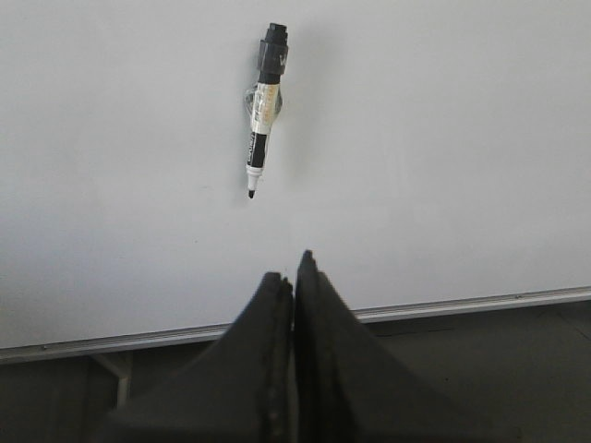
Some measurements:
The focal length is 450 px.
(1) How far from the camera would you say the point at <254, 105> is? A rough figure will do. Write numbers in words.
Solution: Fourteen inches.
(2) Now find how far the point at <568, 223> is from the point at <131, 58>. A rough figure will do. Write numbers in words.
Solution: Seventeen inches.
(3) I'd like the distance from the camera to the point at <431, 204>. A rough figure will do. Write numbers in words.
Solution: Seventeen inches.
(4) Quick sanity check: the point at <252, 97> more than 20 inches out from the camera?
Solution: No.
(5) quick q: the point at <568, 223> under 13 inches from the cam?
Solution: No.
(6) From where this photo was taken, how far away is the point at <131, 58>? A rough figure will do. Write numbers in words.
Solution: Thirteen inches.
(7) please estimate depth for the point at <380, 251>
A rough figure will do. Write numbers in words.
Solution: Seventeen inches.
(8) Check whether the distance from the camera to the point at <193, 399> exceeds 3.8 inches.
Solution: No.
